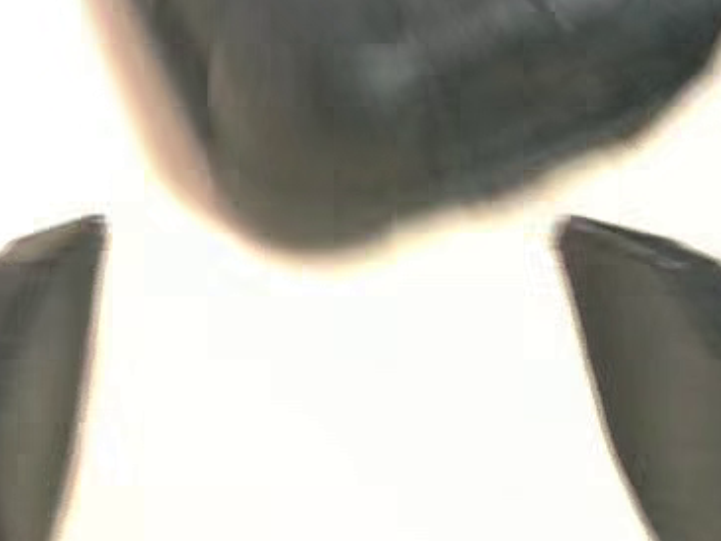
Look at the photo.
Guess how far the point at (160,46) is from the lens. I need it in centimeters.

17.7 centimeters or so.

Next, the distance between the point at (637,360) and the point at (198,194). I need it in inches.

4.3 inches

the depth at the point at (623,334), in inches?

Looks like 3.6 inches.

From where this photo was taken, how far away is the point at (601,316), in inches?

It's 3.8 inches away.

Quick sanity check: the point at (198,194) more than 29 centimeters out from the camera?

No.

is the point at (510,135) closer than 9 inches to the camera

Yes.

